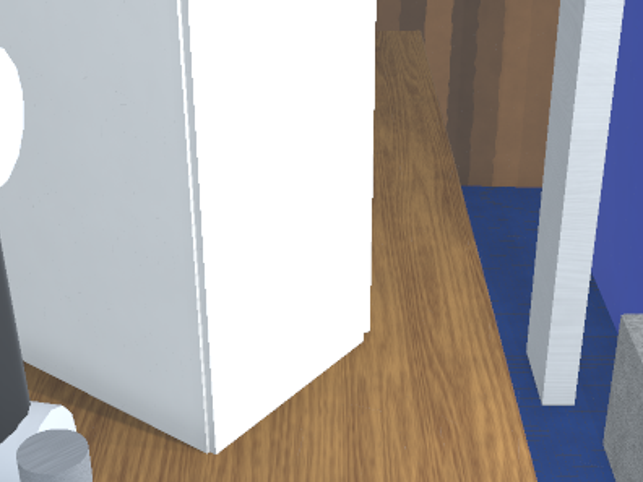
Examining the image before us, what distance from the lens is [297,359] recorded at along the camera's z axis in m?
1.007

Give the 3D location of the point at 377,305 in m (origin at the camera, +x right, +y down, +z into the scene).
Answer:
(0.056, 0.065, 1.152)

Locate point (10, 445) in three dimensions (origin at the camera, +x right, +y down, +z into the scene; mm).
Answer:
(-203, 134, 735)

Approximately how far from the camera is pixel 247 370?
3.104ft

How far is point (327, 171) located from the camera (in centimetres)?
96.1

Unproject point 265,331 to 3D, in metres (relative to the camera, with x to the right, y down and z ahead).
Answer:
(-0.047, 0.076, 0.952)

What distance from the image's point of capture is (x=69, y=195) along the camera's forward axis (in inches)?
36.25

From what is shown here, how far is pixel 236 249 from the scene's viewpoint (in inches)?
34.88

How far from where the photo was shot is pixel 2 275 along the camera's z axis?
0.698 metres

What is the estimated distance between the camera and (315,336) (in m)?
1.021

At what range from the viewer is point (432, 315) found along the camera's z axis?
3.725ft

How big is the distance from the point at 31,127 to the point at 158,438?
281 mm

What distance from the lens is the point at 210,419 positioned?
92.8cm
